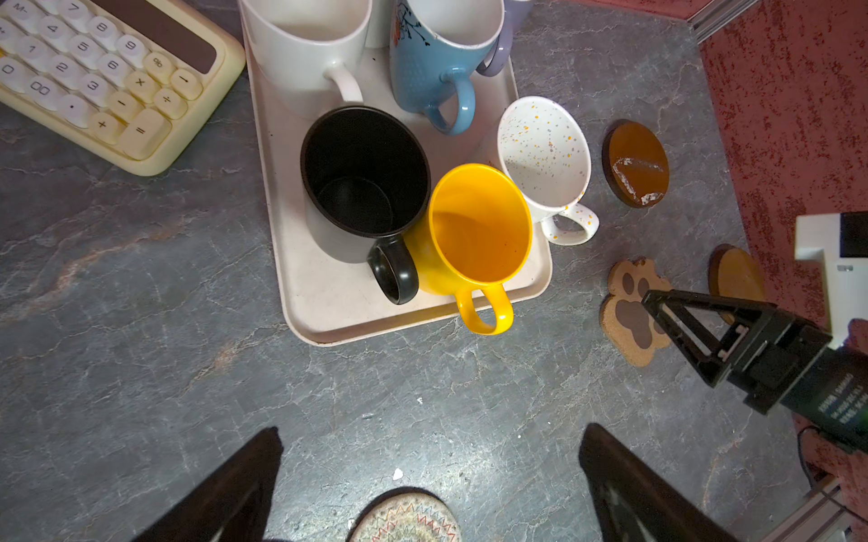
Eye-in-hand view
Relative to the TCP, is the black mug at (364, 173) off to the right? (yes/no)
no

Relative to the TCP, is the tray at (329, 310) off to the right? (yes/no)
no

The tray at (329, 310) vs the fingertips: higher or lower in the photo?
The tray at (329, 310) is higher in the photo.

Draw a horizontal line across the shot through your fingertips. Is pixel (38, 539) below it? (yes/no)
Yes.

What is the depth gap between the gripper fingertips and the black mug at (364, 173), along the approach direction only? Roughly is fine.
9 inches more.

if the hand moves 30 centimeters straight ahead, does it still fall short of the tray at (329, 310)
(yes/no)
no

